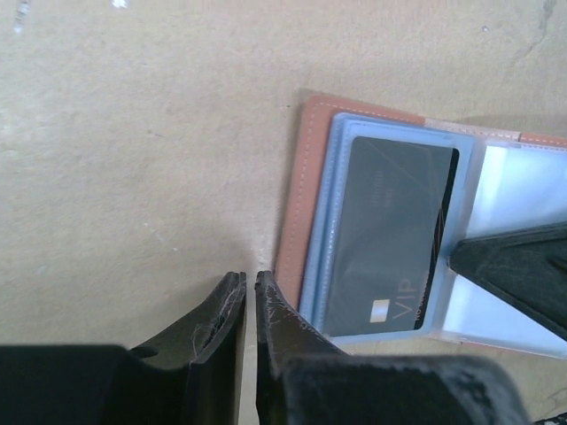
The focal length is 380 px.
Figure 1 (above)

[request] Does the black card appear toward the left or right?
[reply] right
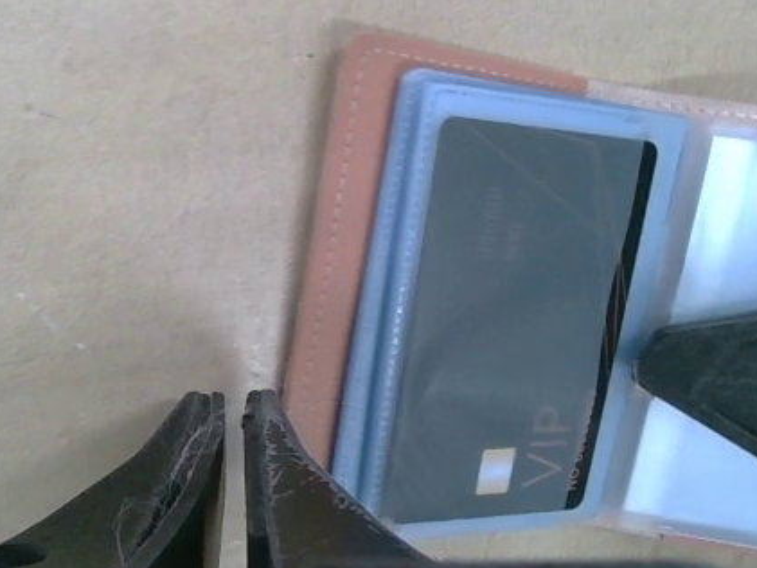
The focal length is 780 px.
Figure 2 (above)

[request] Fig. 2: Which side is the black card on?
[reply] right
